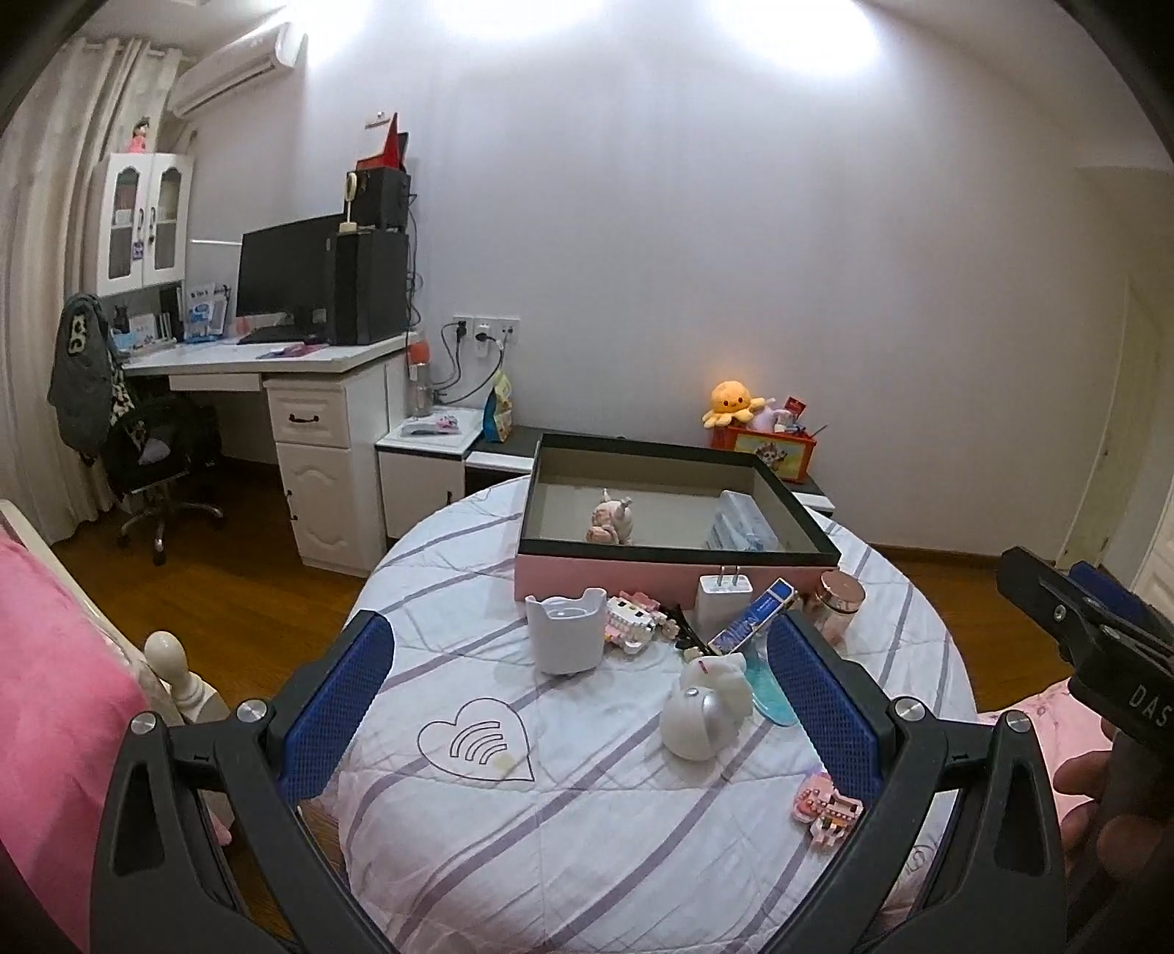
### i wonder if the white cup is wider than 27 mm
[a] No
[b] Yes
[b]

### What depth would a depth sensor at the camera report for the white cup?
[a] 276 mm
[b] 499 mm
[a]

### Tell which is farther away: the heart-shaped coaster or the small doll.
[a] the heart-shaped coaster
[b] the small doll
[b]

### I'd like to know the distance between the round table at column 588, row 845 and the heart-shaped coaster at column 478, row 745.
[a] 54 mm
[b] 87 mm
[c] 34 mm
[d] 21 mm
[b]

